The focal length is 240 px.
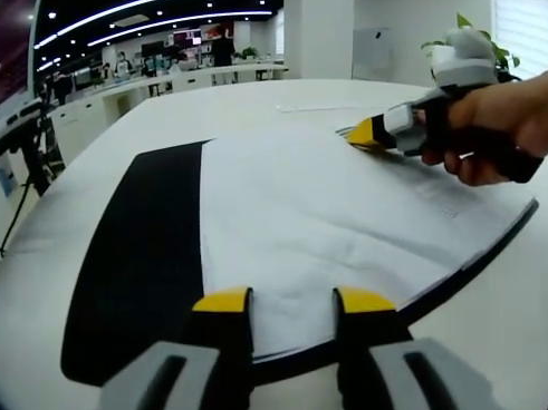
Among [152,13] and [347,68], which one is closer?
[347,68]

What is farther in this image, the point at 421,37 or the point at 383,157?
the point at 421,37

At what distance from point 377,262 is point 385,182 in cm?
10.0

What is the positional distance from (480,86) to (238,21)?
295.88 inches

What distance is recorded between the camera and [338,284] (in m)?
0.125

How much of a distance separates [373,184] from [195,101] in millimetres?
600

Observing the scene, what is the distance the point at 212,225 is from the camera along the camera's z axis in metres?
0.176

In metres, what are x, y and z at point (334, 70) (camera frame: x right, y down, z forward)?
(0.739, -1.682, 2.526)

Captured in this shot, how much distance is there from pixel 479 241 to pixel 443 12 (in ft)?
10.103

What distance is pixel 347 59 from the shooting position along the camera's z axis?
2.478 meters

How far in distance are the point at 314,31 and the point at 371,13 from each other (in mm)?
1367

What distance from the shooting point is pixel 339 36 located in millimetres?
2254

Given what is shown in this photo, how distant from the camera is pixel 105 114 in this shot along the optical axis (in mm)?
1791

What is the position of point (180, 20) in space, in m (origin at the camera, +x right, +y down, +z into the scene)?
(-2.768, -4.990, 4.618)

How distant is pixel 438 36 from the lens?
65.33 inches

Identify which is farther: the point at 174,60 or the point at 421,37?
the point at 174,60

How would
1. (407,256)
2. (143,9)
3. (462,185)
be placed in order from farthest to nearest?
(143,9), (462,185), (407,256)

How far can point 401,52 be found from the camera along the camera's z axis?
227.2cm

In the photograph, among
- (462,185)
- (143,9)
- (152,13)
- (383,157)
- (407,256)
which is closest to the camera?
(407,256)

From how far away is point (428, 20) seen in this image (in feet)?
5.490

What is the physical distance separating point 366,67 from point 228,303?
12.330 ft

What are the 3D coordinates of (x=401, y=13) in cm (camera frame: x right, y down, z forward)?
(165.0, -251.2, 197.4)

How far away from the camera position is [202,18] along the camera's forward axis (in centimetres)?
485.7
